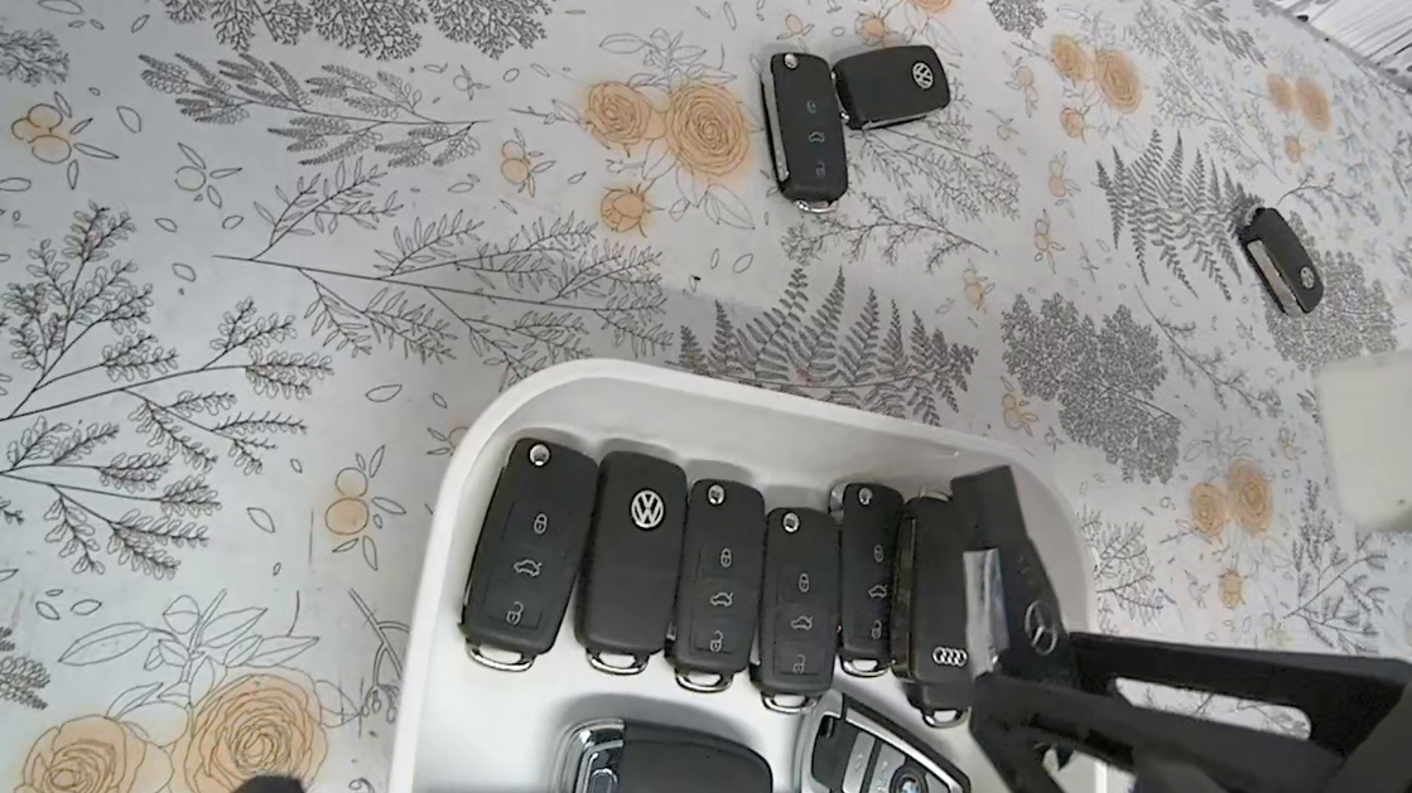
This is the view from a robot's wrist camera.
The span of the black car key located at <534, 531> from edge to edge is 3 centimeters.
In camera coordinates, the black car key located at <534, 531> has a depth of 28 centimeters.
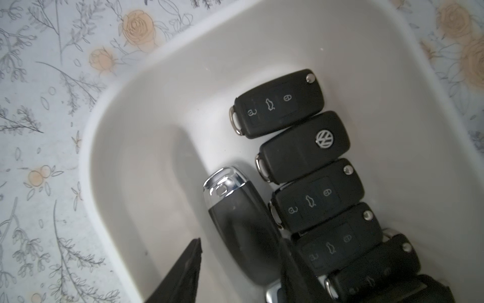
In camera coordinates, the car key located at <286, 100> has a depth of 12 centimeters.
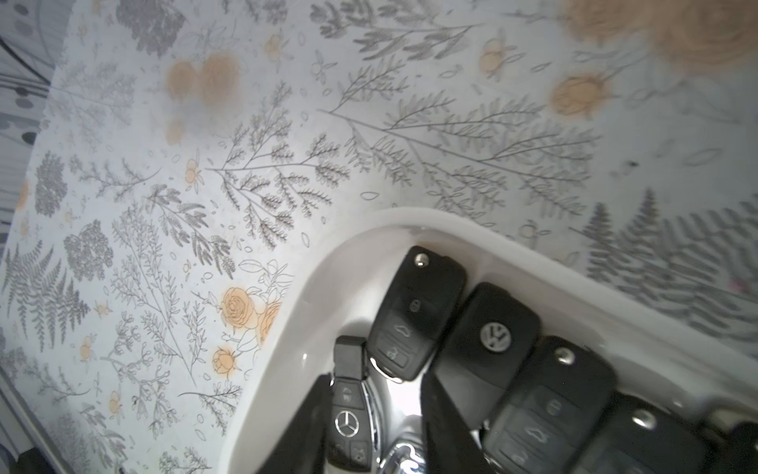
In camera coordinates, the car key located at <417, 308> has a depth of 13 centimeters.
